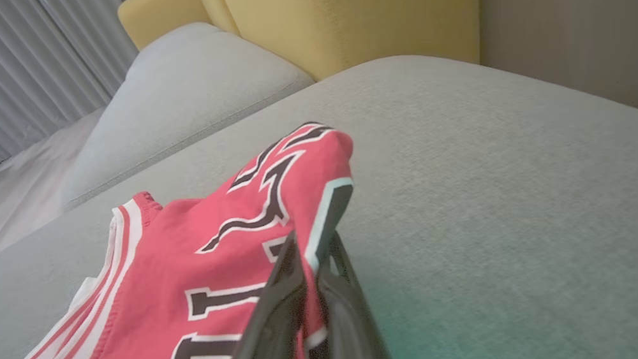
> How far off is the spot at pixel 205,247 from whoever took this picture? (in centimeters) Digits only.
12.9
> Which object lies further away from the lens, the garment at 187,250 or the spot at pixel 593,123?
spot at pixel 593,123
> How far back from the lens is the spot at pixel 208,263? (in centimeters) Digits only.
12.0
